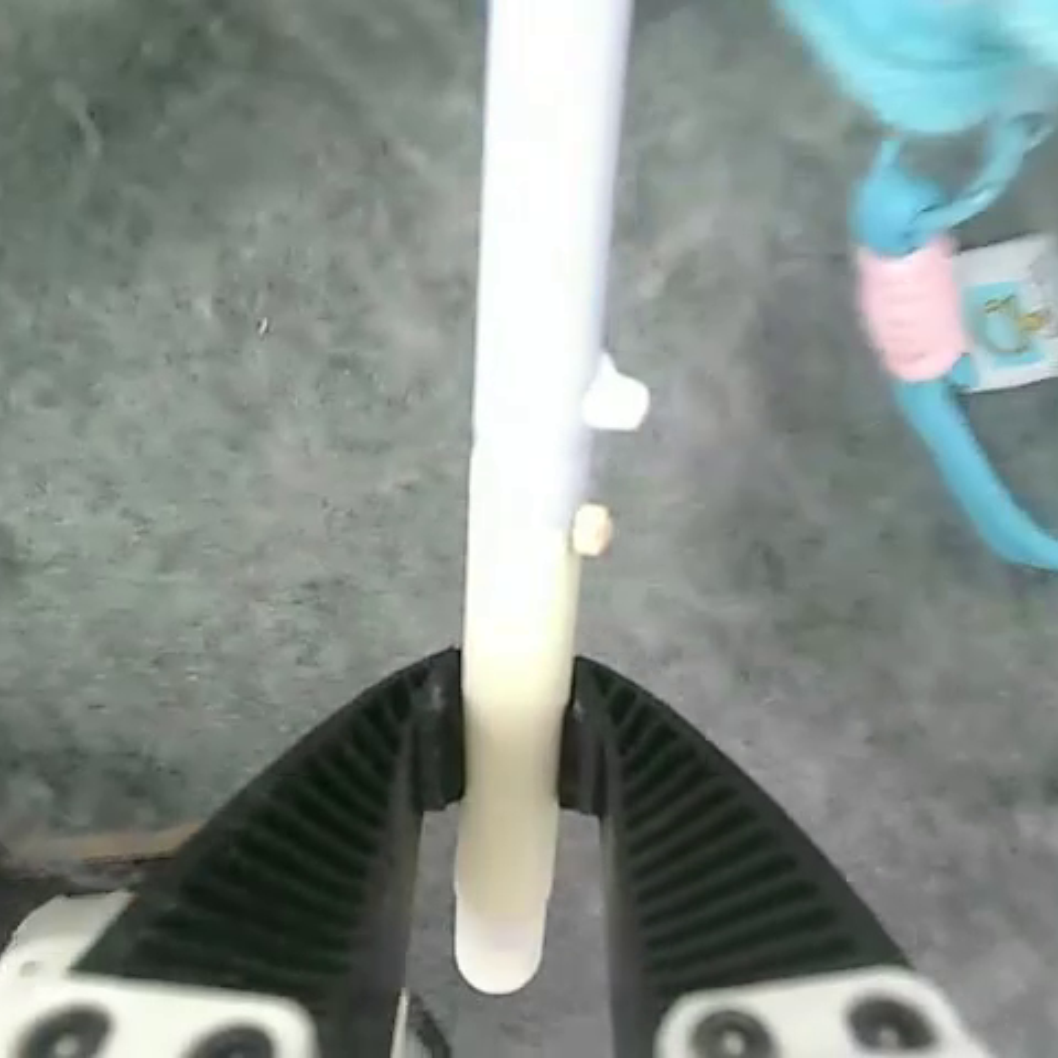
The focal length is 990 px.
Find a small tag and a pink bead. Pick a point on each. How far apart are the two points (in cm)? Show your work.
Small tag: at (1028, 329), depth ≈ 20.7 cm
Pink bead: at (909, 296), depth ≈ 16.7 cm
Difference across the image ≈ 3.8 cm
Depth difference = 20.7 - 16.7 = 4.0 cm
Distance = sqrt(difference across the image^2 + depth difference^2) = sqrt(3.8^2 + 4.0^2) = 5.5 cm
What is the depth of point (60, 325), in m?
0.190
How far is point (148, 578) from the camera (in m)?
0.205
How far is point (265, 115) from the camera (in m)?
0.183
